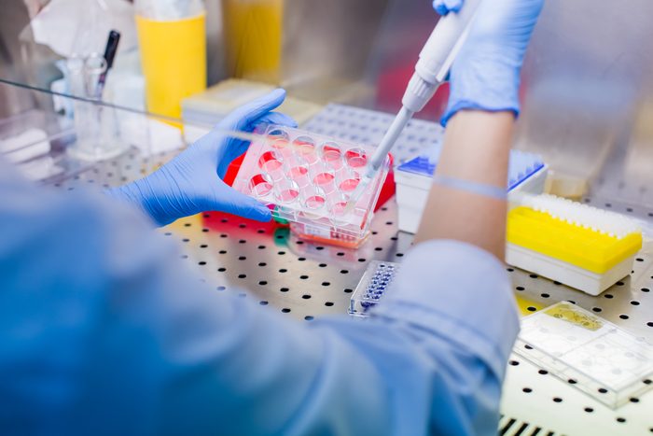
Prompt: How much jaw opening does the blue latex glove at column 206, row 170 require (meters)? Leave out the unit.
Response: 0.1

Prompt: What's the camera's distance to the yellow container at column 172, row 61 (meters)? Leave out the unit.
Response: 1.4

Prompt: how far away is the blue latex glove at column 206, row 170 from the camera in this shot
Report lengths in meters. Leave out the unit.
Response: 1.1

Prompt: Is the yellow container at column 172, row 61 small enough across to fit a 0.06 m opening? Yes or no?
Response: No.

